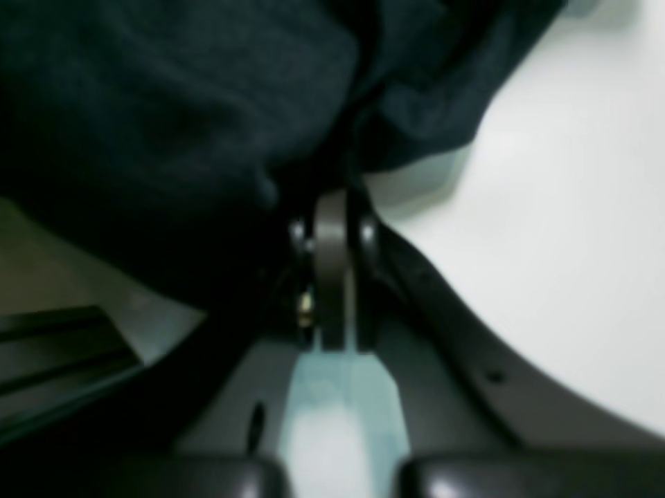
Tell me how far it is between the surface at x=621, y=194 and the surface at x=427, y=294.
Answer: 9.9 centimeters.
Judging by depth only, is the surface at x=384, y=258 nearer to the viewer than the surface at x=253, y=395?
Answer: No.
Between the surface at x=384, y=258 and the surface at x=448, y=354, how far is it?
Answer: 3.2 centimeters.
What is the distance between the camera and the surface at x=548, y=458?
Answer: 3.6 centimeters.
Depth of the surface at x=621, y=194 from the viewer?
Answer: 12.6 centimeters.
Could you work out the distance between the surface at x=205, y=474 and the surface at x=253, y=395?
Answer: 3.2 centimeters.
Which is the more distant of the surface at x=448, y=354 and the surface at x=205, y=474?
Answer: The surface at x=448, y=354.
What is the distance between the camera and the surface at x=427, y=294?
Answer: 7.6 centimeters.
